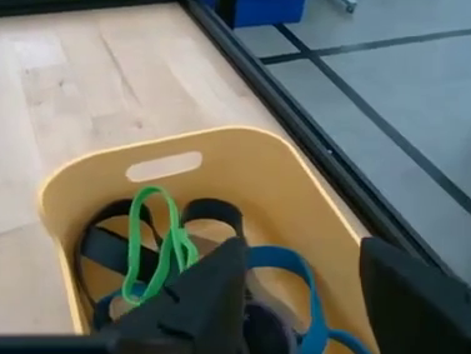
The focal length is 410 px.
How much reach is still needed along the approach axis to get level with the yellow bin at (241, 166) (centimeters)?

15.7 cm

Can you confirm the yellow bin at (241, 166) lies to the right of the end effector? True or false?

false

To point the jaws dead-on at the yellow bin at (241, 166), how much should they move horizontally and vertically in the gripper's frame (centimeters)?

left by 2.5 cm; down by 2.7 cm

